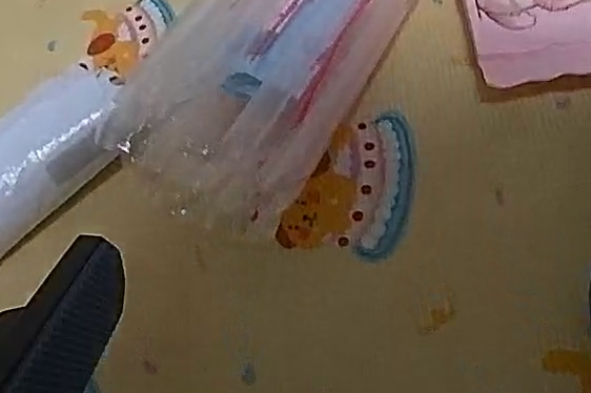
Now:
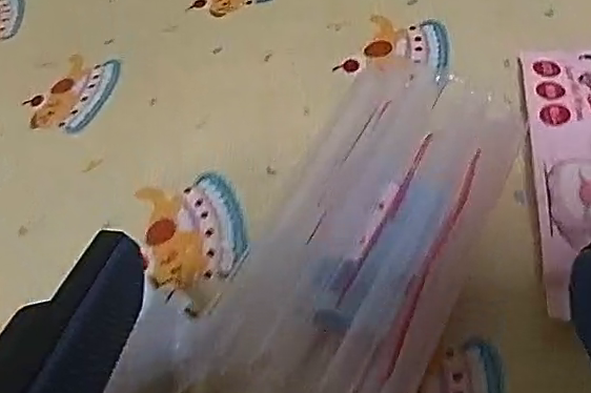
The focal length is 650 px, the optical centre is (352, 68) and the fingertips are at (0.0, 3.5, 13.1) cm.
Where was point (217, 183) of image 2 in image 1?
[156, 1]
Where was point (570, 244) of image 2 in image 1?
[496, 22]
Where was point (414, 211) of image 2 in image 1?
out of view
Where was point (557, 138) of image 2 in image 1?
out of view
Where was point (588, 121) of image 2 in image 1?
out of view
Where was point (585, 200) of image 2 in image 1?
out of view
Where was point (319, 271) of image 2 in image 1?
[235, 39]
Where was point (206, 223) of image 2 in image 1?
[143, 33]
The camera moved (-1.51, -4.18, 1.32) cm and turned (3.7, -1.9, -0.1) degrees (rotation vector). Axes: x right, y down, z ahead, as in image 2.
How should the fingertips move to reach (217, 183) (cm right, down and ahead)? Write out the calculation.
Same point in image 1: (156, 1)
Lens distortion: small
Without the rotation = (156, 1) rotated by (-3.7, 1.9, 0.1) degrees = (180, 43)
Disparity in y = 43 - 183 = -140 px
Pixels from centre = 43 - 68 = -25 px
Depth = (focal length * move down - pixels from centre * move ahead) / disparity = (650 * (-4.18) - (-25) * 1.32) / (-140) = (-2717 - (-33)) / (-140) = -2684 / (-140) = 19.2 cm
Right of the camera ≈ -4.1 cm
Down from the camera ≈ 3.5 cm
Offset = (right, down, depth) - fingertips = (-4.1, 3.5, 19.2) - (0.0, 3.5, 13.1) = (-4.1, 0.0, 6.1) cm
If I closed now, would that point be between the fingertips? no
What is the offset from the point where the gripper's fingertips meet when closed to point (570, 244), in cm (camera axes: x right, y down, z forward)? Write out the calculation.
Same point in image 1: (496, 22)
Lens distortion: large, but it mostly cancels out here
Without the rotation = (496, 22) rotated by (-3.7, 1.9, 0.1) degrees = (518, 64)
Disparity in y = 64 - 244 = -180 px
Pixels from centre = 64 - 68 = -4 px
Depth = (focal length * move down - pixels from centre * move ahead) / disparity = (650 * (-4.18) - (-4) * 1.32) / (-180) = (-2717 - (-5.28)) / (-180) = -2711.72 / (-180) = 15.1 cm
Right of the camera ≈ 5.4 cm
Down from the camera ≈ 4.4 cm
Offset = (right, down, depth) - fingertips = (5.4, 4.4, 15.1) - (0.0, 3.5, 13.1) = (5.4, 0.9, 2.0) cm
If I closed now, would that point be between the fingertips? no
